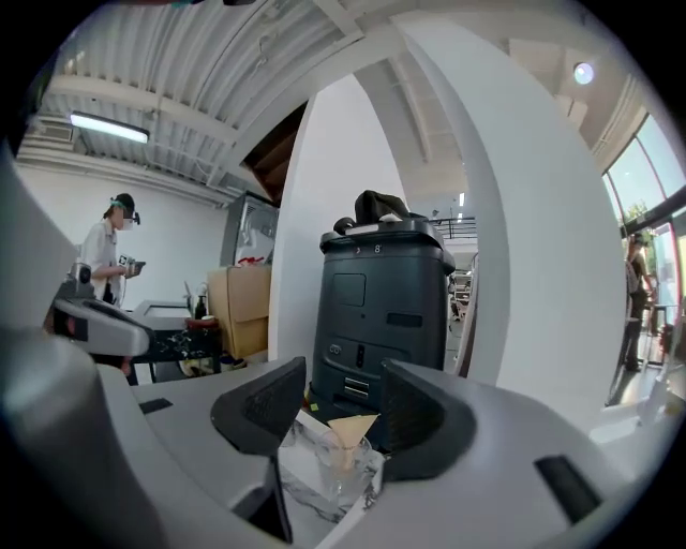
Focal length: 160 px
When you look at this picture and think about how far things are from the camera, which would you say is nearer, the surface at [262, 270] or the point located at [376, 311]?
Answer:
the point located at [376, 311]
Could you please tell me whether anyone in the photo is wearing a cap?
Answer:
Yes, the person on the left is wearing a dark cap.
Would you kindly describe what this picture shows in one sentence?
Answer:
A wide-angle view past a gripper's grey and black fingers shows a clear container holding a tan paper cone, with a large dark bin-like object behind it and people on either side of a bright, white-walled room.
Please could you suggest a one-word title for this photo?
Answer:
Workshop
